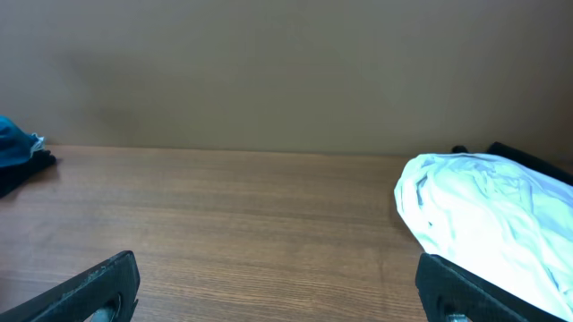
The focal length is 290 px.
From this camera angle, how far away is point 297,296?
30.4cm

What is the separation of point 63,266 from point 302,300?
289 mm

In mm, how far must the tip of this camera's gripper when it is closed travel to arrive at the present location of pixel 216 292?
250

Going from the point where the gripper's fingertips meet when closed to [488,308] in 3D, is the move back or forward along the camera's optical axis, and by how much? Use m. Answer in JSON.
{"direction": "back", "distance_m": 0.030}

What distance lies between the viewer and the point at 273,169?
1.863 feet

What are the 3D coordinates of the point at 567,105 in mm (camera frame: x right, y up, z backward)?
(522, 100, -530)

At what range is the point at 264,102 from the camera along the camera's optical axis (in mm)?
594

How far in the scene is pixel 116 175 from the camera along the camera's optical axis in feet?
1.824

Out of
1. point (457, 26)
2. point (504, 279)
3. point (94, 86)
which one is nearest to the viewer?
point (504, 279)

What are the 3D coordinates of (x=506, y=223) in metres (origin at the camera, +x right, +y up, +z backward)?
(0.280, -0.079, -0.362)

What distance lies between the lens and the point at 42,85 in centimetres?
63.9

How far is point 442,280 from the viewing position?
8.1 centimetres

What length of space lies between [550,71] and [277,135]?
0.506 metres

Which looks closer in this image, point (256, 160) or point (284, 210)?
point (284, 210)

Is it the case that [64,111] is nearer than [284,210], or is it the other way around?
[284,210]

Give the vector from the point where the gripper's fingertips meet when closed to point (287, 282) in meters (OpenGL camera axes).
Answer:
(0.005, -0.100, -0.226)

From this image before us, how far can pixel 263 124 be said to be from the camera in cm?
61.8

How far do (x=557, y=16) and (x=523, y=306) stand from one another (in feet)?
2.036

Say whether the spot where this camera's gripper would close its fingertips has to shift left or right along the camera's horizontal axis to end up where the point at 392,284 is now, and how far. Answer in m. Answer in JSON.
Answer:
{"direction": "right", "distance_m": 0.119}

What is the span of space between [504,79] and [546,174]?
0.595 feet

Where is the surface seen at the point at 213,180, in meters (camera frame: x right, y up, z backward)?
(-0.128, -0.037, -0.532)

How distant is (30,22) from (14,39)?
0.202 ft

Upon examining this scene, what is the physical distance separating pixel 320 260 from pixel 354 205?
0.133 metres

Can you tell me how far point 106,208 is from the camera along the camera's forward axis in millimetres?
456

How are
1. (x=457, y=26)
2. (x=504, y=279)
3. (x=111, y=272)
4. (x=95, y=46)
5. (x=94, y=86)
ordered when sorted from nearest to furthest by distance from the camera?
(x=111, y=272) → (x=504, y=279) → (x=457, y=26) → (x=95, y=46) → (x=94, y=86)

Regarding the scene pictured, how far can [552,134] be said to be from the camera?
21.98 inches

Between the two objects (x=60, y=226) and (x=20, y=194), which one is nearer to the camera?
(x=60, y=226)
